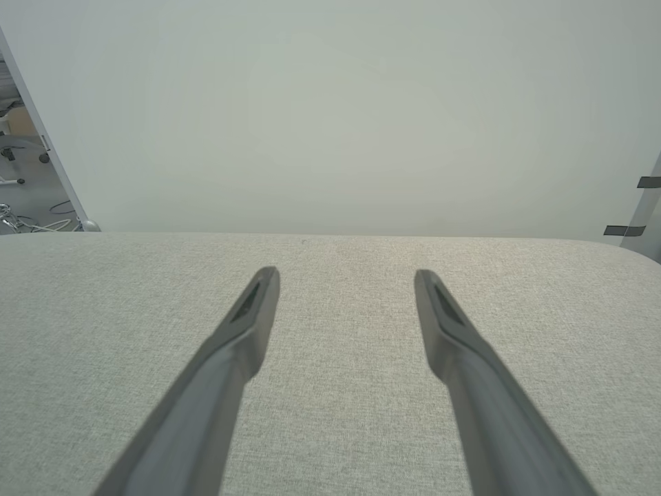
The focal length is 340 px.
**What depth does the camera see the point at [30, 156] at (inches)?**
The depth is 91.1 inches.

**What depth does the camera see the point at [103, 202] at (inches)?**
The depth is 31.3 inches.

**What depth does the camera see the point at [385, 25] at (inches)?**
The depth is 19.4 inches.

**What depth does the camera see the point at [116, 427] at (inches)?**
The depth is 9.2 inches.

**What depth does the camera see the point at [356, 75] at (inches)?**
The depth is 21.2 inches.

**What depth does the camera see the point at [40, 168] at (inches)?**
The depth is 87.9 inches.

